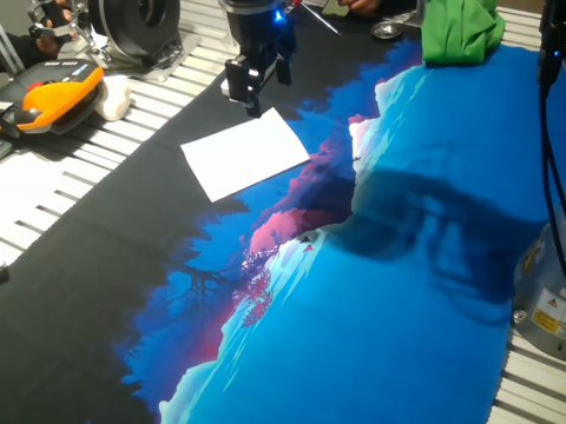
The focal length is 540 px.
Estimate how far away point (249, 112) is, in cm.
79.4
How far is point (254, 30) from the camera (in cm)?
70.7
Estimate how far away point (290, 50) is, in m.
0.828
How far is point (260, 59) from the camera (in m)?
0.753
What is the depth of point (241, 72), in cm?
72.1
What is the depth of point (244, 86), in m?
0.738
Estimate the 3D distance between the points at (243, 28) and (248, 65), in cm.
6.2
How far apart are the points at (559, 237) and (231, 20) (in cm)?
50.8
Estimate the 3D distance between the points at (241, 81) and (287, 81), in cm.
13.5
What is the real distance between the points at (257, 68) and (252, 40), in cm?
4.9
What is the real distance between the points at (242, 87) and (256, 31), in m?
0.077
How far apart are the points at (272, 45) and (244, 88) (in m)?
0.081
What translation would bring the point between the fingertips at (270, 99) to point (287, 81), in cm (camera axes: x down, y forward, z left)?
-3.2, 1.9, -2.4
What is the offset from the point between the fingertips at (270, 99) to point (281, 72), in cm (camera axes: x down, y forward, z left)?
-4.4, 1.0, -1.5
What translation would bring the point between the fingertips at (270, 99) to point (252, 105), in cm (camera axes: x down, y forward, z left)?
1.9, -5.2, 1.9
